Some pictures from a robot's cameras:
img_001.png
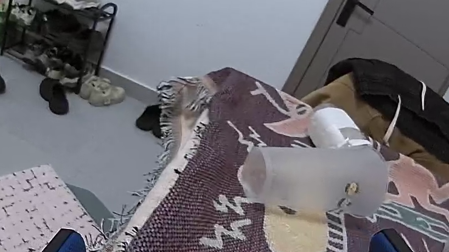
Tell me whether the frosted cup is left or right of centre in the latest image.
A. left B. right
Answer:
B. right
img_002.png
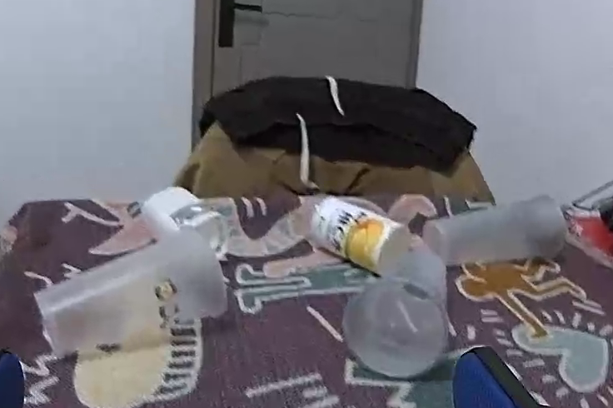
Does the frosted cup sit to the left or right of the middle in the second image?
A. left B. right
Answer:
A. left
